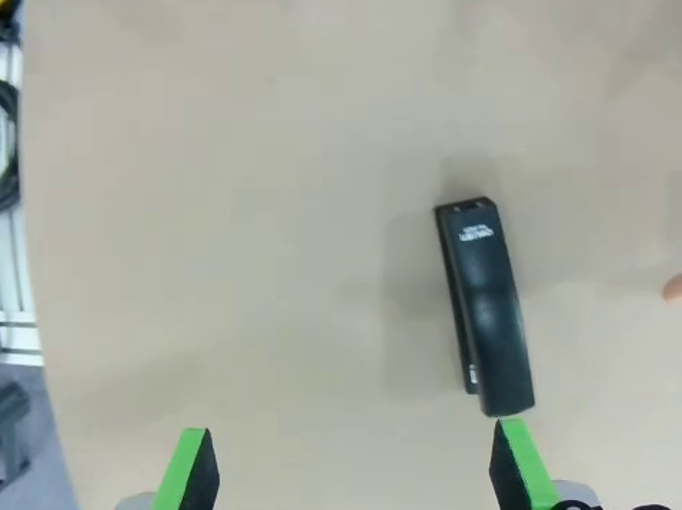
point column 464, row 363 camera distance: 31 cm
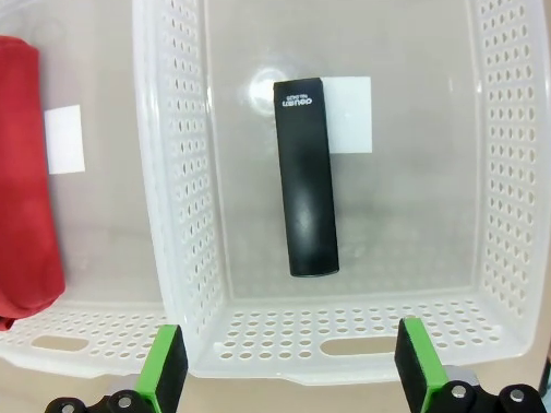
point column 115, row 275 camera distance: 29 cm
